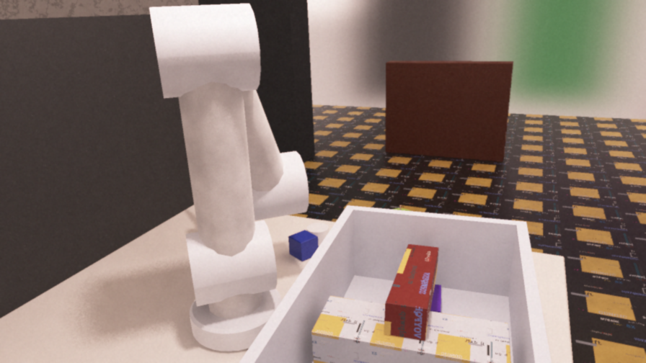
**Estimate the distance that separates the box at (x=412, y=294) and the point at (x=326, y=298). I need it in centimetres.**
~14.2 cm

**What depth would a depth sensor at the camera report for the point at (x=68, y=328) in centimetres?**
~66.2 cm

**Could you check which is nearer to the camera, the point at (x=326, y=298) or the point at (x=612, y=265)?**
the point at (x=326, y=298)

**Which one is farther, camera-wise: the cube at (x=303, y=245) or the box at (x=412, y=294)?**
the cube

